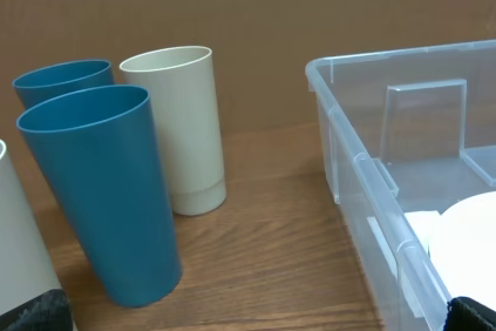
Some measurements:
With axes x right, y down, z forward, give the vector in m that goes from the camera to the blue cup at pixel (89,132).
(-0.105, -0.026, 0.232)
